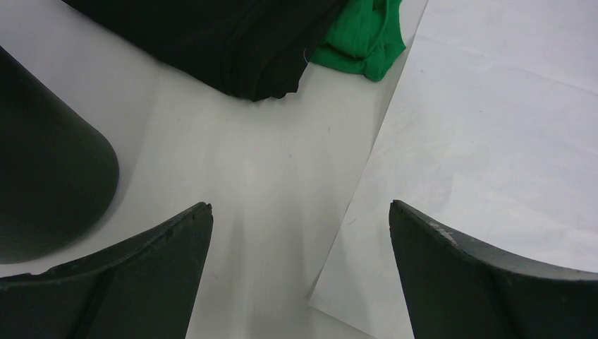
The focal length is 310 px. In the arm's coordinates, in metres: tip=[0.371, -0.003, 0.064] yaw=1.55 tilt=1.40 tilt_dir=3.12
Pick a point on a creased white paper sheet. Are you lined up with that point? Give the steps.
Creased white paper sheet: pixel (484, 155)
Spot straight below the gripper: (299, 239)
Offset right in the picture ≈ 0.138 m
Offset up in the picture ≈ 0.063 m
Picture right, in the arm's axes = (cos(yaw), sin(yaw)) = (cos(1.55), sin(1.55)) = (0.021, 1.000)
Picture up, in the arm's axes = (-sin(yaw), cos(yaw)) = (-1.000, 0.021)
Move = offset right × picture right + offset up × picture up = 0.138 × (0.021, 1.000) + 0.063 × (-1.000, 0.021) = (-0.060, 0.139) m
Target = tip + move = (0.371, -0.003) + (-0.060, 0.139) = (0.311, 0.136) m
Distance to move = √((-0.060)² + 0.139²) = 0.151 m
Lined up (within 0.02 m)? 0.151 ≥ 0.02, so no
